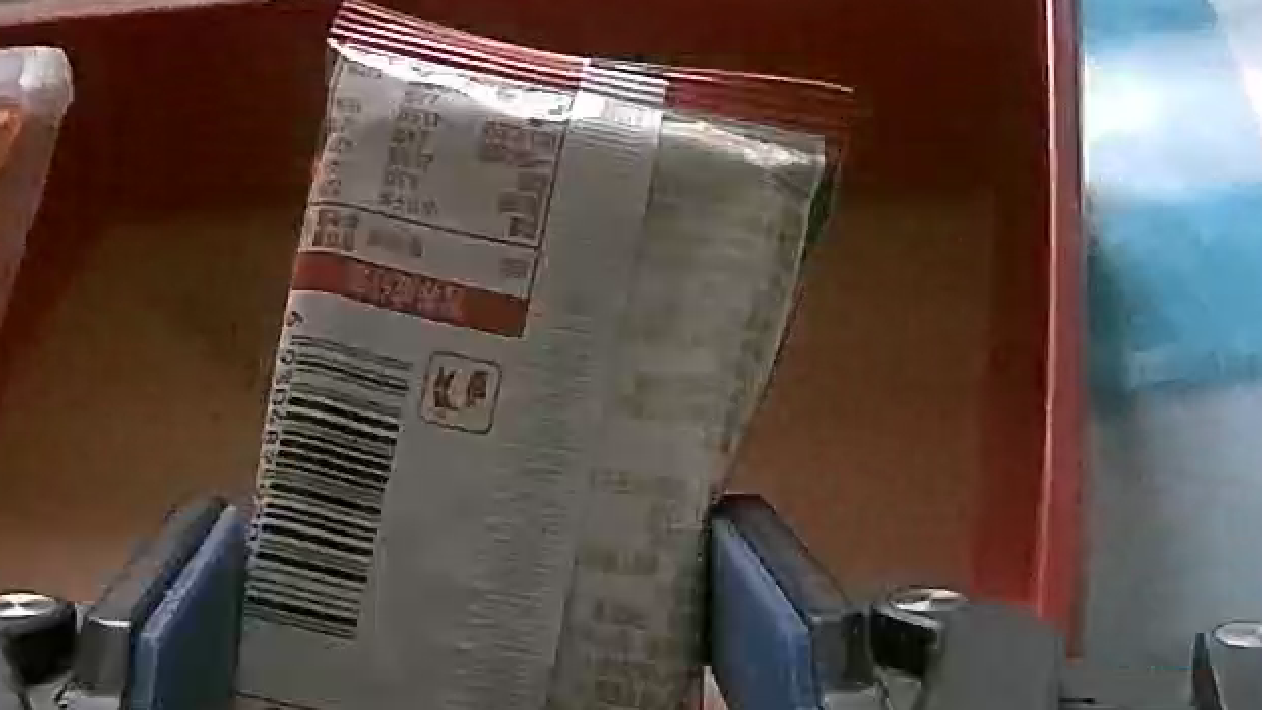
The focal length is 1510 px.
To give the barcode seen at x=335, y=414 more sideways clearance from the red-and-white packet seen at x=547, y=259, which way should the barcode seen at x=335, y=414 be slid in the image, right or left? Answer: left
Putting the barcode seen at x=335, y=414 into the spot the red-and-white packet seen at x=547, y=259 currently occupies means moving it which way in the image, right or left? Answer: right
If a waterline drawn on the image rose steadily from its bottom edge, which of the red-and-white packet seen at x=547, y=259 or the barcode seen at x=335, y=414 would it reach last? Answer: the red-and-white packet
